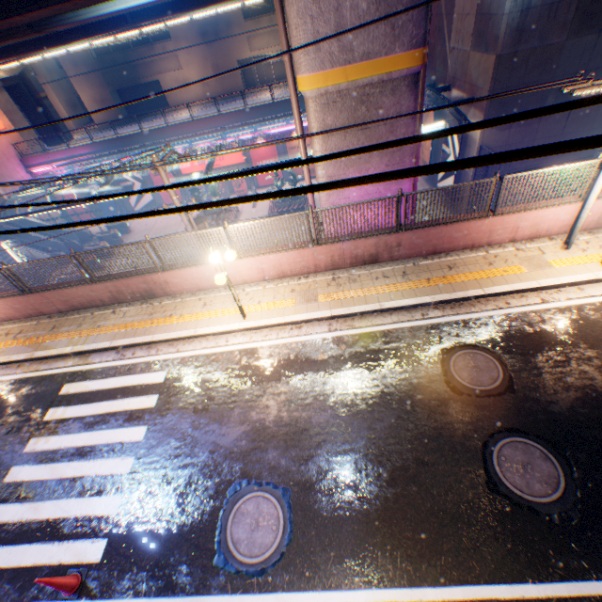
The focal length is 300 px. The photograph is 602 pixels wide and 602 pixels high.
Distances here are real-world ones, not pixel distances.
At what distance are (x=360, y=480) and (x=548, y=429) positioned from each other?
3689 mm

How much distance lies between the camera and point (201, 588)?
16.3 ft

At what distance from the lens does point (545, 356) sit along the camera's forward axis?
22.1 ft

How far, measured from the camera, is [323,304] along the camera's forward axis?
8.91 metres

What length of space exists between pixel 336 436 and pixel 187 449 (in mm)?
3320

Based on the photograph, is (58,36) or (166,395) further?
(58,36)

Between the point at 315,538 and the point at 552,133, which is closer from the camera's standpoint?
the point at 315,538

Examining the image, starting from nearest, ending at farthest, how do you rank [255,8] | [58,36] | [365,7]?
[365,7], [58,36], [255,8]

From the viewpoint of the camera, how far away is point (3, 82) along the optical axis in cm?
3044

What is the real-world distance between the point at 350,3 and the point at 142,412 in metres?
10.8

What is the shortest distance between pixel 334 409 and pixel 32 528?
6604 mm

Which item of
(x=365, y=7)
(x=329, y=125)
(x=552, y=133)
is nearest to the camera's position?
(x=365, y=7)

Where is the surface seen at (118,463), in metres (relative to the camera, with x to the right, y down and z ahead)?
(-4.09, 3.65, 6.77)

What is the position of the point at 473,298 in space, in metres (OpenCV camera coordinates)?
(4.69, -0.06, 8.18)

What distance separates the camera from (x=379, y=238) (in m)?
9.10

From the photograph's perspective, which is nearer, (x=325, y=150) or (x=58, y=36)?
(x=325, y=150)

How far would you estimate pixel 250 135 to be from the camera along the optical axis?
91.8 ft

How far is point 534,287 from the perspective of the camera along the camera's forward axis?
26.1 ft

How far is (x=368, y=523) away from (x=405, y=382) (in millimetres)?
2893

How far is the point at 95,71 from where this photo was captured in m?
40.9

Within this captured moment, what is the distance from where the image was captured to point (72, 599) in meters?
5.16

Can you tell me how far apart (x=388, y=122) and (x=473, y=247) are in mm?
4540

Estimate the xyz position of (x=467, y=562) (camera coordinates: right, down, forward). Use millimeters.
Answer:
(2559, 4001, 4613)
